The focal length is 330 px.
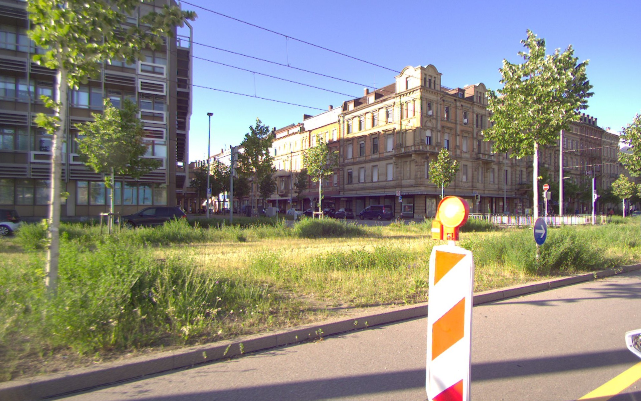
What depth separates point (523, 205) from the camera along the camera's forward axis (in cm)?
4799

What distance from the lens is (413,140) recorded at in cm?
4238

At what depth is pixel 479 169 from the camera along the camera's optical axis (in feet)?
164

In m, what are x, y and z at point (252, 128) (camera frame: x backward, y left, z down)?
(-27.74, 5.97, -6.06)

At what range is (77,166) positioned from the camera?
2851 cm

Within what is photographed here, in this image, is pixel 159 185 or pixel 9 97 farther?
pixel 159 185

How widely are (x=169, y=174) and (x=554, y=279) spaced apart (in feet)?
105

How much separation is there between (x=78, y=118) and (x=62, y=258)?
30474 mm

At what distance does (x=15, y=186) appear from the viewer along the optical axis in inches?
1061

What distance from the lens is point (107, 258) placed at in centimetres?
511

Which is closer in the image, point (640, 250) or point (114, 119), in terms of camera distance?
point (640, 250)

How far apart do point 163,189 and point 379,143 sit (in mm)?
29143

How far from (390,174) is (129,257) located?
42470mm

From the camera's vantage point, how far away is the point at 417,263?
22.6ft

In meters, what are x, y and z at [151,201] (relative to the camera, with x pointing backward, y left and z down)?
(-30.87, 16.15, -0.15)

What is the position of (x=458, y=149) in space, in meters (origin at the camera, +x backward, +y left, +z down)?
(-46.71, -19.27, -7.25)

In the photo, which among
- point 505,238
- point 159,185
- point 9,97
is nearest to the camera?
point 505,238

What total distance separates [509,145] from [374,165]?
39.8 meters

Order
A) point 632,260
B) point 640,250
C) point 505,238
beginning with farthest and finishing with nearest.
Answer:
point 640,250, point 632,260, point 505,238

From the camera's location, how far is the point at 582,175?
59993 mm

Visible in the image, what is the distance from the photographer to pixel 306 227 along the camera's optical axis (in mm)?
15978

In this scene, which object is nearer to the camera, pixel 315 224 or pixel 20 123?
pixel 315 224

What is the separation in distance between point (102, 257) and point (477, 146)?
53149mm
